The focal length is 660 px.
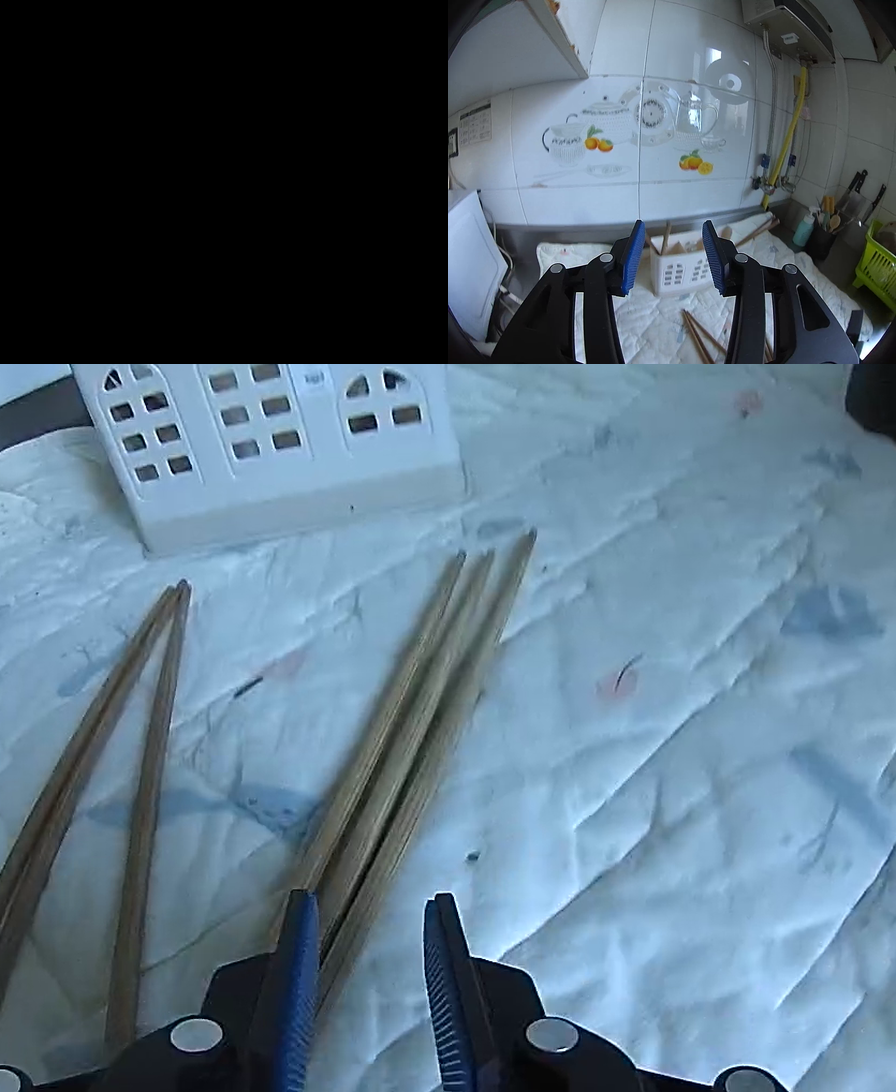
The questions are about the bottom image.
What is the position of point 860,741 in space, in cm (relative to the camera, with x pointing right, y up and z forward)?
(13.0, -0.3, 17.8)

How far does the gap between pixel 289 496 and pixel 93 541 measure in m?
0.17

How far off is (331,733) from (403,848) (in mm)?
57

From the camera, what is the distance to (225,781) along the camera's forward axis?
206mm

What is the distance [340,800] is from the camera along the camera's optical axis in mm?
186

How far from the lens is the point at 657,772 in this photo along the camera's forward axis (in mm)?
183

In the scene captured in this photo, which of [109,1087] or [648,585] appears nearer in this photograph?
[109,1087]

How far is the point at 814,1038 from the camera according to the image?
121 millimetres

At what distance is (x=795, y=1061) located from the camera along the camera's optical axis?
11.8 centimetres

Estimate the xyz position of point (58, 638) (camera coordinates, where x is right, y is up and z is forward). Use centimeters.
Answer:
(-20.2, 4.9, 30.0)

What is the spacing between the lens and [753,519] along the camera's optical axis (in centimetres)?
28.3

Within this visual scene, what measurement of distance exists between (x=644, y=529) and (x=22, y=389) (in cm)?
49.5

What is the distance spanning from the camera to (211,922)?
0.17m

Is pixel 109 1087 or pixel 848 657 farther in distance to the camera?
pixel 848 657

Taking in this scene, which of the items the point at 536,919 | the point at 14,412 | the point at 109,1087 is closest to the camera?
the point at 109,1087

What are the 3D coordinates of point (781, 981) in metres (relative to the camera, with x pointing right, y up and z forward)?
(0.080, -0.058, 0.133)

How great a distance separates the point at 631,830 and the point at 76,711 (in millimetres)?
223

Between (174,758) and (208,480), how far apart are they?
0.581 ft

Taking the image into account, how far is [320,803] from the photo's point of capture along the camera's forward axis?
0.19m

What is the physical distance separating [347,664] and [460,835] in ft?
0.30

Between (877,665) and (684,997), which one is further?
(877,665)

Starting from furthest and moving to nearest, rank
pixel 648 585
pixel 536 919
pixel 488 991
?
1. pixel 648 585
2. pixel 536 919
3. pixel 488 991

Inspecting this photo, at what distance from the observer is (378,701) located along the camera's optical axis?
0.22 meters
